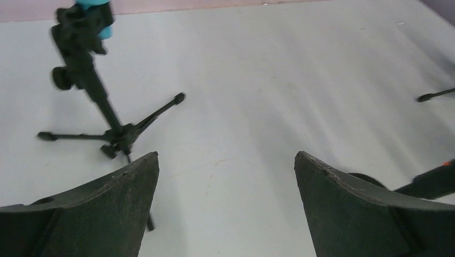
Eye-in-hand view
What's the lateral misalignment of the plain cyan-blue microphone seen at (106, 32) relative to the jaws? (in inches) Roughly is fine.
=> left: 5
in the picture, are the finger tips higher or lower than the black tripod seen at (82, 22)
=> lower
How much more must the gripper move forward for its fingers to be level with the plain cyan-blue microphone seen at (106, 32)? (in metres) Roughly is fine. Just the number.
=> 0.13
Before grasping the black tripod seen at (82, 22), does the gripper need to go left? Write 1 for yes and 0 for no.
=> 1
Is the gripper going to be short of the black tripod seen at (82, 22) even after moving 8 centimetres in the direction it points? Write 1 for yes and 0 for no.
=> 1
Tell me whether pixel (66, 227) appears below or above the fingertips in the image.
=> below
